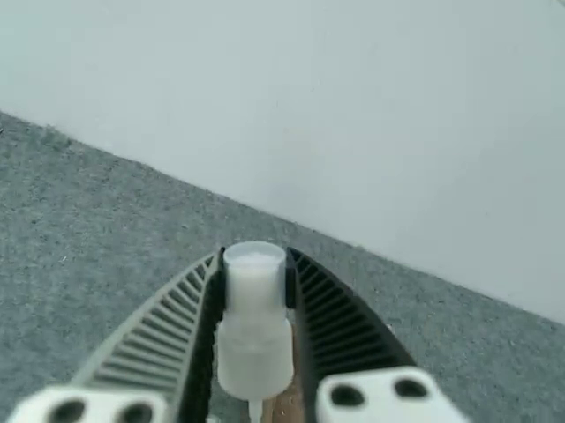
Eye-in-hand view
> Compute the depth of the spot at pixel (x=456, y=157) in camera coordinates.
About 47.9cm.
> From the camera's point of view, is the spot at pixel (x=149, y=248) more than 30cm away?
Yep.
> Estimate depth: the spot at pixel (x=414, y=58).
Maybe 40.9cm.
> From the viewpoint of this shot, is the spot at pixel (x=289, y=125) under 20cm away?
Nope.
> Distance of the spot at pixel (x=280, y=66) from the lens?
Looks like 42.6cm.
> If I'm looking through this camera, how far away is the spot at pixel (x=233, y=123)?
Estimated at 47.5cm.
> Compute the depth of the spot at pixel (x=267, y=269) in camera coordinates.
Somewhere near 12.4cm.
> Next, the distance between the spot at pixel (x=414, y=58) and the spot at pixel (x=289, y=125).
Around 15.1cm.
